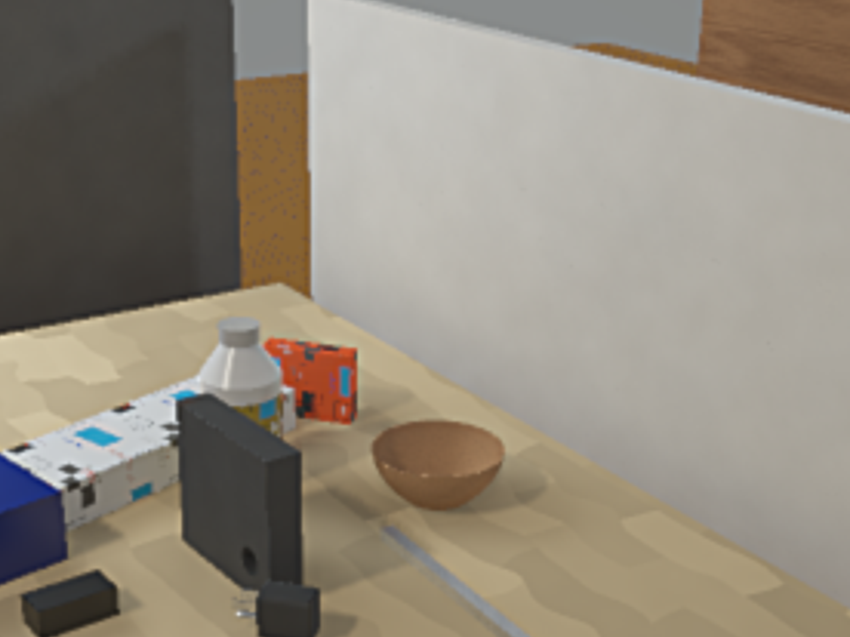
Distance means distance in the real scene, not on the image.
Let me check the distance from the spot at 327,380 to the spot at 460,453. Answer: roughly 142 millimeters
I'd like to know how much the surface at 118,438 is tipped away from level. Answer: roughly 0 degrees
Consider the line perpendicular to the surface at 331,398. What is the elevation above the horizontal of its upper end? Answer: roughly 0 degrees
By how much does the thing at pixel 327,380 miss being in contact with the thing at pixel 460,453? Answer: roughly 92 millimeters
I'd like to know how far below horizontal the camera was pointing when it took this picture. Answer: roughly 20 degrees
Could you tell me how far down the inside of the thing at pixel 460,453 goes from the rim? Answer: roughly 35 millimeters
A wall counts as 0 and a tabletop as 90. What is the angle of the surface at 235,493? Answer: roughly 0 degrees
